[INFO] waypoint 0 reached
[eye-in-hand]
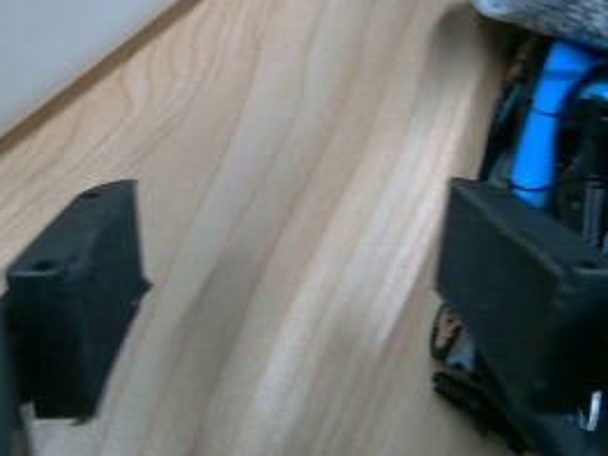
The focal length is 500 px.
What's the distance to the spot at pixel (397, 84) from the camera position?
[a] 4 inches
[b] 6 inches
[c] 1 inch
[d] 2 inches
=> [b] 6 inches
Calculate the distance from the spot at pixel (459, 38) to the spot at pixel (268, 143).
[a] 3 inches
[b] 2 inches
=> [a] 3 inches
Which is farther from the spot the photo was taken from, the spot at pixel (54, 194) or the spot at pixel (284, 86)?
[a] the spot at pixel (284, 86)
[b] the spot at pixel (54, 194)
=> [a] the spot at pixel (284, 86)
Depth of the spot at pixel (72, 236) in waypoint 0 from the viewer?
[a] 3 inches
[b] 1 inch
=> [a] 3 inches
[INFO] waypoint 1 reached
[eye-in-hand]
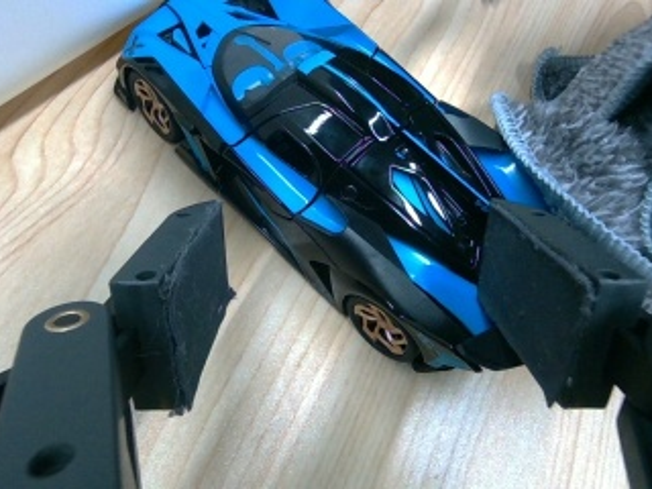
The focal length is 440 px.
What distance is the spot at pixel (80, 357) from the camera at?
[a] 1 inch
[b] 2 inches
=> [b] 2 inches
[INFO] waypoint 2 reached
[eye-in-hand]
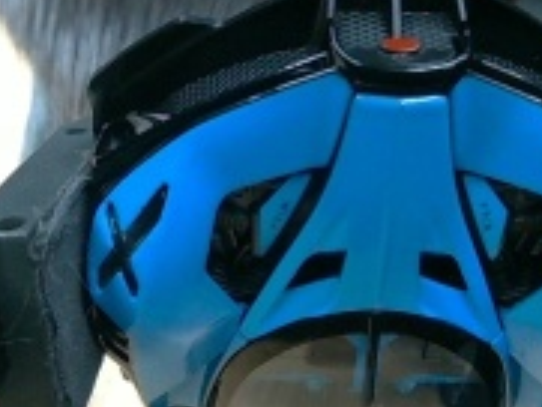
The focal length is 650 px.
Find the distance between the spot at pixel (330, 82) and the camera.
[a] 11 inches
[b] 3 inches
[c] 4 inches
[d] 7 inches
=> [b] 3 inches
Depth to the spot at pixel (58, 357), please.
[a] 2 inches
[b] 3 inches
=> [b] 3 inches
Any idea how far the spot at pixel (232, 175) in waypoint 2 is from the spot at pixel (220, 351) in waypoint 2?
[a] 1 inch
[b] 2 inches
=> [a] 1 inch
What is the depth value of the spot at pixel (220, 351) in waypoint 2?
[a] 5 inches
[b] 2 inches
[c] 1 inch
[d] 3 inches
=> [d] 3 inches
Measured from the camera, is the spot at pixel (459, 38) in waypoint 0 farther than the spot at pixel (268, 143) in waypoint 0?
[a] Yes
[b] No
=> [a] Yes
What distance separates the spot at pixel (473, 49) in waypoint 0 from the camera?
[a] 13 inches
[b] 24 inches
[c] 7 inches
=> [c] 7 inches
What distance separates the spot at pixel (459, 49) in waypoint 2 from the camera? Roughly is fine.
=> 3 inches
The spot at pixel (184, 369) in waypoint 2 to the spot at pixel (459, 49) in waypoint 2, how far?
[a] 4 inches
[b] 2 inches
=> [b] 2 inches
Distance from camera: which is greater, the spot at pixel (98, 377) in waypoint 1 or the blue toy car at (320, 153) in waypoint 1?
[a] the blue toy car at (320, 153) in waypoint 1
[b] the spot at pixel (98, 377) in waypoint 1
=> [a] the blue toy car at (320, 153) in waypoint 1
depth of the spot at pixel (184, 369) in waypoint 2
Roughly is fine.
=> 3 inches
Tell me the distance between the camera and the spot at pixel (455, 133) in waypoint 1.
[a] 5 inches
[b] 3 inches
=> [a] 5 inches
